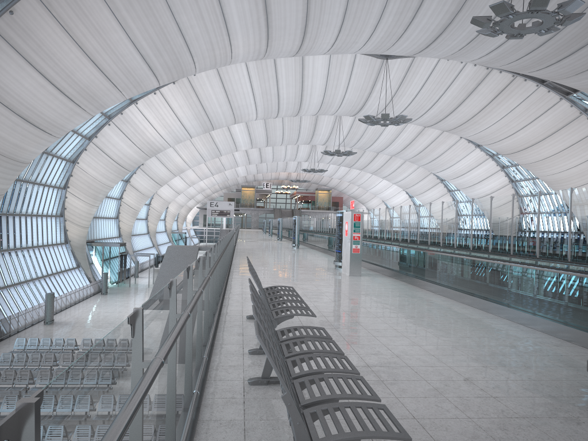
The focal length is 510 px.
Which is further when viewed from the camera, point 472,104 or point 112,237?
point 112,237

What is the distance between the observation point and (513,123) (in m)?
44.3

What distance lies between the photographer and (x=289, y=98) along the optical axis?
4276 centimetres

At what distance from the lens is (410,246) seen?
55.2 ft

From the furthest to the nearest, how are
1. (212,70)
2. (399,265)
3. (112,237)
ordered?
(112,237), (212,70), (399,265)

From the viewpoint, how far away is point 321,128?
60463 mm

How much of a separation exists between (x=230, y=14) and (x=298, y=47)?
571 cm

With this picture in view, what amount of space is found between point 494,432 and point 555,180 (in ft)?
168

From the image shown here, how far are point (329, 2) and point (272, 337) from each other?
23.8m

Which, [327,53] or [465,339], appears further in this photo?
[327,53]

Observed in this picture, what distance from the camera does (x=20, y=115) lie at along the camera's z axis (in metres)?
23.7

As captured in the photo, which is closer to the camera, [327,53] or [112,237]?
[327,53]

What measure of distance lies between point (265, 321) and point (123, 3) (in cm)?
2178

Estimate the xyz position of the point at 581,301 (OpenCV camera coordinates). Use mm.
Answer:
(3653, 1024, 6460)

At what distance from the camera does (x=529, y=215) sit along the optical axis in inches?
409

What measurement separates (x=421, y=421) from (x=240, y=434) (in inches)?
52.0

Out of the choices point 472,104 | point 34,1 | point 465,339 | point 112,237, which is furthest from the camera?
point 112,237

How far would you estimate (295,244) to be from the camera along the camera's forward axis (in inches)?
1162

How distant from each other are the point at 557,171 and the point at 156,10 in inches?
1569

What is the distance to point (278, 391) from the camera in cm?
423

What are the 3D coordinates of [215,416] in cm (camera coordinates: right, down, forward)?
(-56, 141, 366)

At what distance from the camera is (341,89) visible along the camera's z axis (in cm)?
4216

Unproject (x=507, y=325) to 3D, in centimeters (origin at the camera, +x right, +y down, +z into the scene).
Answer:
(317, 156, 756)
